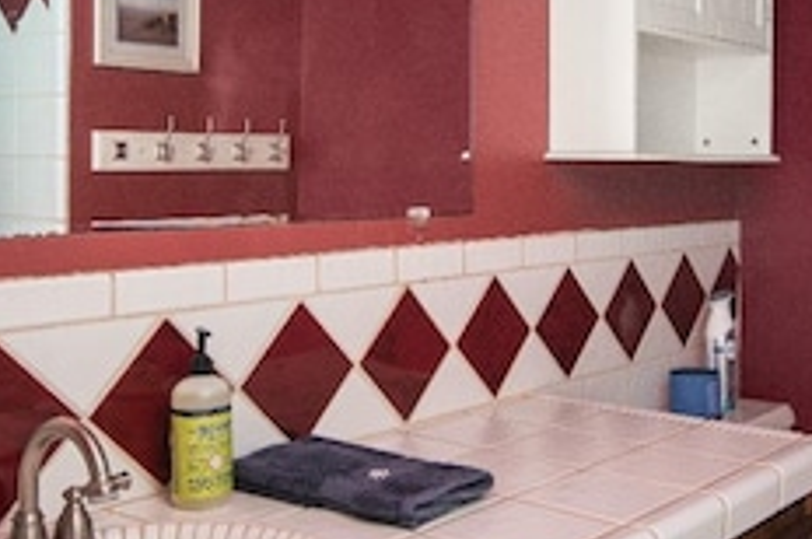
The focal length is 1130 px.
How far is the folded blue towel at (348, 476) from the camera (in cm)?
137.7
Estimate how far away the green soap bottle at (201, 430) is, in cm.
137.5
